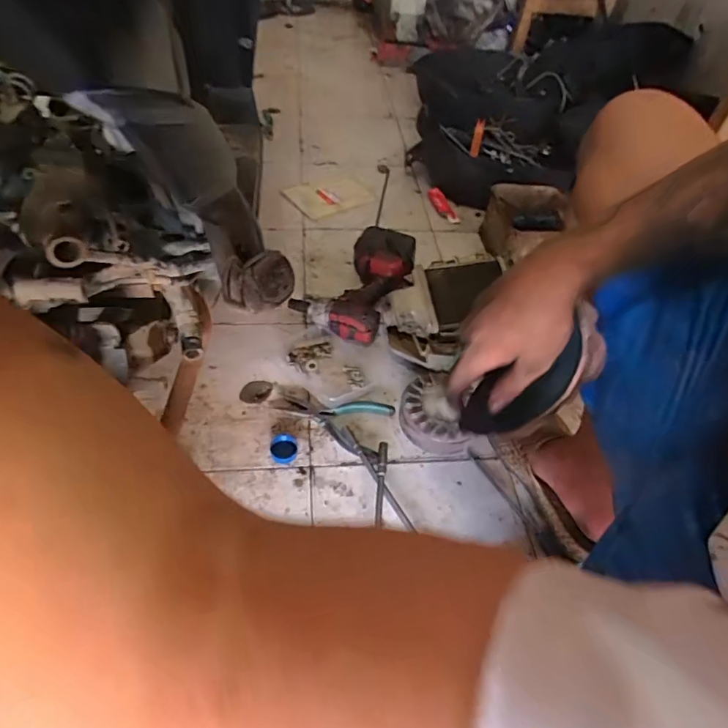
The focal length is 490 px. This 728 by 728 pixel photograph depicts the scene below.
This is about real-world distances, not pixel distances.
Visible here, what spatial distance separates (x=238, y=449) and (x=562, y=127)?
4.360 ft

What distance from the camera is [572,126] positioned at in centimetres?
143.3

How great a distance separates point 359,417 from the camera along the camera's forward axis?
78.4 centimetres

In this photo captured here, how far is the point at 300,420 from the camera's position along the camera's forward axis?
775 mm

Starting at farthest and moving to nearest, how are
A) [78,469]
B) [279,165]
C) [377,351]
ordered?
[279,165], [377,351], [78,469]

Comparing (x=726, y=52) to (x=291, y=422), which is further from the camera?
(x=726, y=52)

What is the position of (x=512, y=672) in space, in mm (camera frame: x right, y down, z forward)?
(20, 42, 67)

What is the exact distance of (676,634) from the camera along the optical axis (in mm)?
71

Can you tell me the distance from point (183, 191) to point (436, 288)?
24.90 inches

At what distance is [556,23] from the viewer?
83.59 inches

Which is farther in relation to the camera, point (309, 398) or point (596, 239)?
point (309, 398)

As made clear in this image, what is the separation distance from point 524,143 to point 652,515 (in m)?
1.26

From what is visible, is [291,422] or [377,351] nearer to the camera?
[291,422]

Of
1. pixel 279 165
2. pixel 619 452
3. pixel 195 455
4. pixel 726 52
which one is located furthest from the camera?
pixel 726 52

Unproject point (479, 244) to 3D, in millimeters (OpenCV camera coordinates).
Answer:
(279, -289, 1191)

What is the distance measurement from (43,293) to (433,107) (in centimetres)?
124.5

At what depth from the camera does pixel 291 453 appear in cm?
72.8

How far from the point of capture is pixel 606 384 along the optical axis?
1.646 feet

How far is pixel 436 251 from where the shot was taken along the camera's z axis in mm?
1160

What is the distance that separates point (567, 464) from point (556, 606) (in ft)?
2.04

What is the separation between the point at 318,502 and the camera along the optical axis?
692 millimetres

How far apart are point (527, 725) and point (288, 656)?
33 mm

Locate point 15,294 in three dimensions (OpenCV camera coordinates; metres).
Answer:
(-0.228, -0.045, 0.322)
